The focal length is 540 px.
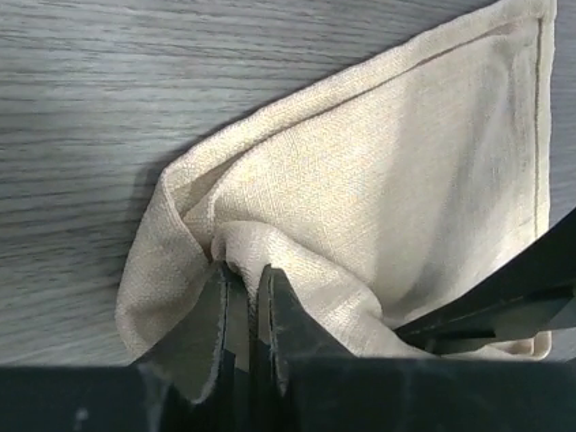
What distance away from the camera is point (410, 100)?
0.19 m

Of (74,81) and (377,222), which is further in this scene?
(377,222)

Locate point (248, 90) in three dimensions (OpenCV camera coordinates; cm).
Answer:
(-1.1, -3.5, 14.8)

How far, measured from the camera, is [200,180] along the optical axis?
0.476ft

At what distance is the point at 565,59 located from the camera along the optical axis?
241 millimetres

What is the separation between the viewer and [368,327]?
0.597ft

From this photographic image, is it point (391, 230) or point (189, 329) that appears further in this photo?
point (391, 230)

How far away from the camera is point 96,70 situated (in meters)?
0.12

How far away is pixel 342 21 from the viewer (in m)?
0.16

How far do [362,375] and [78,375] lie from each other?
1.8 cm

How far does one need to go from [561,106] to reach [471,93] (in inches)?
2.92

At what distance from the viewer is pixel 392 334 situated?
193mm

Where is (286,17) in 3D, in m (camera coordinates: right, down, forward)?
(0.000, -0.055, 0.148)

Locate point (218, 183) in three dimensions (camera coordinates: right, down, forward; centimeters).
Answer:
(-1.9, -0.9, 14.7)

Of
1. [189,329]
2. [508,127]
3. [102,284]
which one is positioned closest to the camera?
[189,329]

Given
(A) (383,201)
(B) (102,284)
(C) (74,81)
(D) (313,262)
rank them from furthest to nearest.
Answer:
(A) (383,201)
(D) (313,262)
(B) (102,284)
(C) (74,81)

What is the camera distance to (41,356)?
0.444 feet

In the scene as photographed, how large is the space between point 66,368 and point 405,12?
0.550 feet

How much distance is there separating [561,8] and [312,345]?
208mm

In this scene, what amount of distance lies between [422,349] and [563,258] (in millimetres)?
68

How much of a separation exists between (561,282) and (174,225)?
113mm

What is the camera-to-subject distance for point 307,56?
0.513ft
